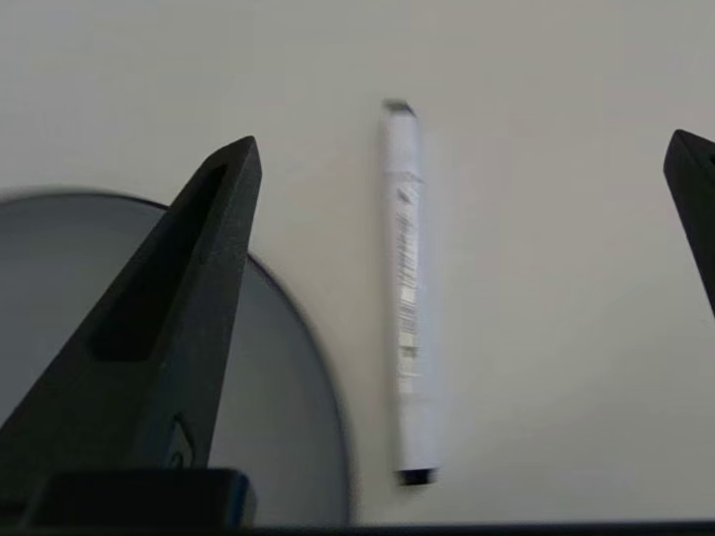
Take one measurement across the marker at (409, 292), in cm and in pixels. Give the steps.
Physical size ≈ 16.2 cm
Edges: (401, 101), (419, 484)
Size in the image = √((419 - 401)² + (484 - 101)²) = 383 px
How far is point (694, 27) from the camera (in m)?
0.326
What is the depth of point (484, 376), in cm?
25.0
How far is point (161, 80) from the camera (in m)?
0.304
